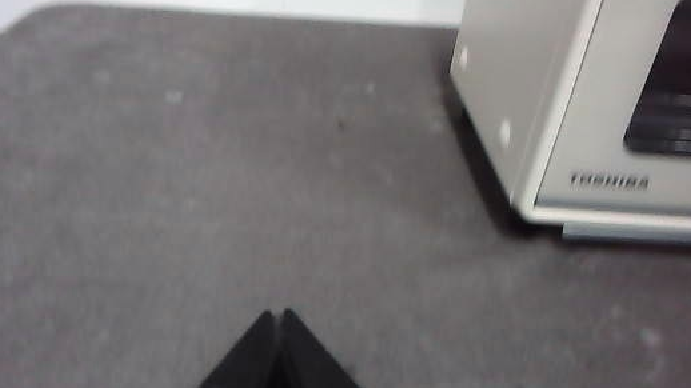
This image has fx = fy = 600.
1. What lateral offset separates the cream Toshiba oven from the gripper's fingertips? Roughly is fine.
right: 0.14 meters
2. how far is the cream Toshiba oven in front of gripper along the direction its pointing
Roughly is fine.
0.19 meters
